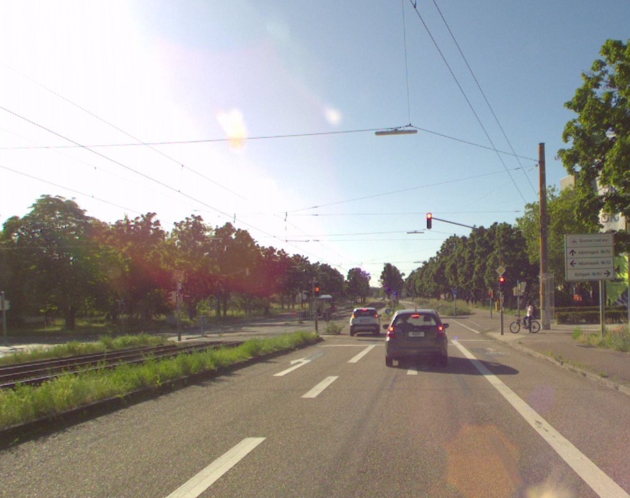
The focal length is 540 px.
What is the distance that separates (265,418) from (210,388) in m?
3.53

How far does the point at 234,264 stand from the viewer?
82.3 m

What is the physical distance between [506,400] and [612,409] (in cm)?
162

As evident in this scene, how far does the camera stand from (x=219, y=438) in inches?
252

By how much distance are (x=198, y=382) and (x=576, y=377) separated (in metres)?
8.12

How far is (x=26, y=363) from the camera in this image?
19.1 metres

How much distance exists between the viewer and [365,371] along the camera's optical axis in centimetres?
1291

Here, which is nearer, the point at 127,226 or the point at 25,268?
the point at 25,268

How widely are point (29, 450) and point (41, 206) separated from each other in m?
52.7

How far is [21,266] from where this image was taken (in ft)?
170

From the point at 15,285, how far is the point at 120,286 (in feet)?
26.3

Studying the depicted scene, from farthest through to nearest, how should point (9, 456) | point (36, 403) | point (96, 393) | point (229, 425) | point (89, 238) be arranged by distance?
point (89, 238) → point (96, 393) → point (36, 403) → point (229, 425) → point (9, 456)

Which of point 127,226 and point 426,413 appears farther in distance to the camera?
point 127,226

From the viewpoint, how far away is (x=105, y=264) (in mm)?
54645

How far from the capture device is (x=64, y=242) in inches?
2081

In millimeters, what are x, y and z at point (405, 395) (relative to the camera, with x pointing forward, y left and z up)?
(8983, -1589, -2513)

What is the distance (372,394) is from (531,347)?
10287 mm

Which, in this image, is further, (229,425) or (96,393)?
(96,393)

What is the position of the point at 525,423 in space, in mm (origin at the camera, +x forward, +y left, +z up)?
(6429, -2739, -2236)

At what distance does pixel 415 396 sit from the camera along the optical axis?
28.9ft

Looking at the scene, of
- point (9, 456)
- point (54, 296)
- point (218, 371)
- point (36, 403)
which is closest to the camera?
point (9, 456)

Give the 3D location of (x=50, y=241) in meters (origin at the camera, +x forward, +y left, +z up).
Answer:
(52.88, 22.64, 0.26)

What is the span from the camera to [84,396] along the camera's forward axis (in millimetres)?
8744
